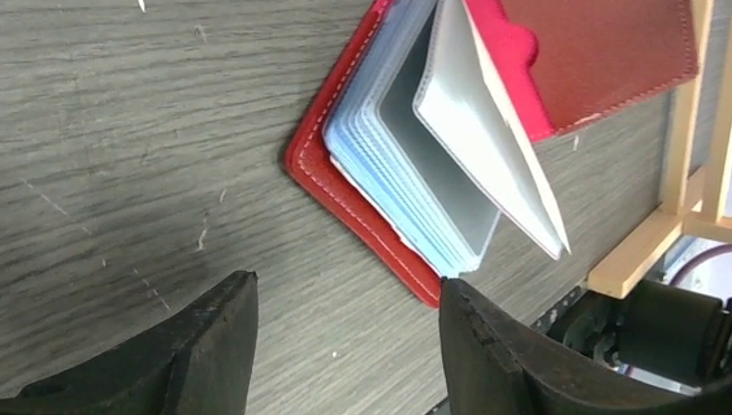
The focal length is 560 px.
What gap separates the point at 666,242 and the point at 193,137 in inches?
14.89

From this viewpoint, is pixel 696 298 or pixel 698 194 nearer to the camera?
pixel 696 298

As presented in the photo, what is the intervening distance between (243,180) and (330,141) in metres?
0.026

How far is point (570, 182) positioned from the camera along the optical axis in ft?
1.037

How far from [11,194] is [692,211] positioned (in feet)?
1.502

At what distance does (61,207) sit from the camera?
0.118m

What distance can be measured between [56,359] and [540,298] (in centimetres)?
25.8

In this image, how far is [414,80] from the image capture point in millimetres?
170

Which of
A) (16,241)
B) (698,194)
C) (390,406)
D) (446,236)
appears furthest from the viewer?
(698,194)

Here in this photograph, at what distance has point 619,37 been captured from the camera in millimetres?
205

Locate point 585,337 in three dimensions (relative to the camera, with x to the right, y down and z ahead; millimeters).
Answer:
(141, 84, 360)

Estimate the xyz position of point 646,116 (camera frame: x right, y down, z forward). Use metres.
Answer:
(0.197, -0.064, 0.397)

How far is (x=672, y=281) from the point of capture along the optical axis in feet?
1.549

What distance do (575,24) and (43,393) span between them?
19.7 cm

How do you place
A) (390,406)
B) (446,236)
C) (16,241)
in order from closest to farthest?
(16,241), (446,236), (390,406)

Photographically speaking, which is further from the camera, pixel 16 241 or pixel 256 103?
pixel 256 103

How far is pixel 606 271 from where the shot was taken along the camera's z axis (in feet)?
1.213

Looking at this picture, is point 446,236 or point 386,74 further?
point 446,236

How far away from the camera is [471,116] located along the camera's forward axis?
0.164 meters

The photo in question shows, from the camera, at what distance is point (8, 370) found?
0.377ft

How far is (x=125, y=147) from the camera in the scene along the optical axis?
0.125 meters

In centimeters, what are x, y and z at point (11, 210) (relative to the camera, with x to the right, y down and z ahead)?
(-7.1, 0.1, 11.0)

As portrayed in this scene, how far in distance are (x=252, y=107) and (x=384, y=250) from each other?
0.070 m
